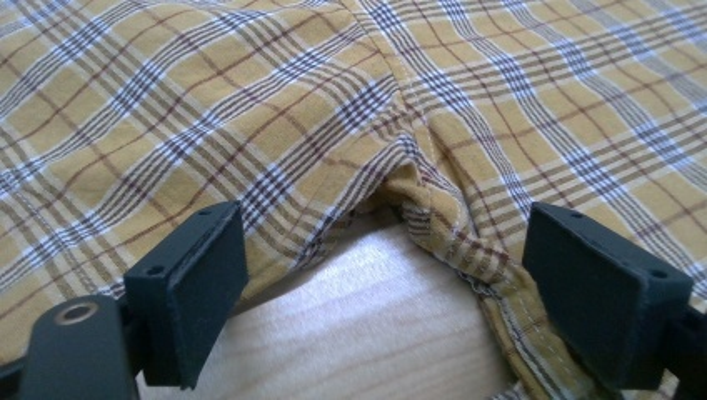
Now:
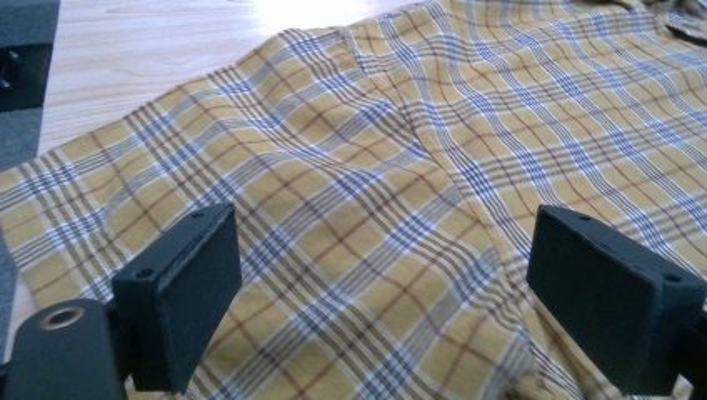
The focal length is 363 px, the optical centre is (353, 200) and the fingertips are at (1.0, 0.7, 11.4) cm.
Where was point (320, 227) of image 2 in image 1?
[196, 58]
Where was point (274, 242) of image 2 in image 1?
[144, 76]
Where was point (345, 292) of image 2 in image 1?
[219, 118]
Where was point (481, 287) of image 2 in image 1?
[373, 113]
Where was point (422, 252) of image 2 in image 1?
[310, 80]
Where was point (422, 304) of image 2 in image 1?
[302, 126]
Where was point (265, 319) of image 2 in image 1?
[131, 150]
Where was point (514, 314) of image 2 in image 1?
[403, 129]
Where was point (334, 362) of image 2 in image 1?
[203, 188]
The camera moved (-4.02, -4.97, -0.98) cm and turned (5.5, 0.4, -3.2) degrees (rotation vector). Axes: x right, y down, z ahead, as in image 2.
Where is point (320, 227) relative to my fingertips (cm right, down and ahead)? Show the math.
Match in image 1: (196, 58)
Lens distortion: small
With the camera's turn undone = (196, 58) rotated by (-5.5, -0.4, 3.2) degrees = (205, 88)
Disparity in y = 88 - 227 = -139 px
Pixels from centre = 88 - 200 = -112 px
Depth = (focal length * move down - pixels from centre * move ahead) / disparity = (363 * (-4.97) - (-112) * (-0.98)) / (-139) = (-1804.11 - 109.76) / (-139) = -1913.87 / (-139) = 13.8 cm
Right of the camera = (x - centre x) * depth / focal length = (320 - 353) * 13.8 / 363 = -1.3 cm
Down from the camera = (y - centre y) * depth / focal length = (227 - 200) * 13.8 / 363 = 1.0 cm
From the fingertips = (right, down, depth) - fingertips = (-1.3, 1.0, 13.8) - (1.0, 0.7, 11.4) = (-2.3, 0.3, 2.4) cm
Would closing now pinch that exact spot? no
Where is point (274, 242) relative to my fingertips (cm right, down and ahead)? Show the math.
Match in image 1: (144, 76)
Lens distortion: small
With the camera's turn undone = (144, 76) rotated by (-5.5, -0.4, 3.2) degrees = (153, 102)
Disparity in y = 102 - 242 = -140 px
Pixels from centre = 102 - 200 = -98 px
Depth = (focal length * move down - pixels from centre * move ahead) / disparity = (363 * (-4.97) - (-98) * (-0.98)) / (-140) = (-1804.11 - 96.04) / (-140) = -1900.15 / (-140) = 13.6 cm
Right of the camera = (x - centre x) * depth / focal length = (274 - 353) * 13.6 / 363 = -3.0 cm
Down from the camera = (y - centre y) * depth / focal length = (242 - 200) * 13.6 / 363 = 1.6 cm
From the fingertips = (right, down, depth) - fingertips = (-3.0, 1.6, 13.6) - (1.0, 0.7, 11.4) = (-4.0, 0.9, 2.2) cm
Would closing now pinch that exact spot? no
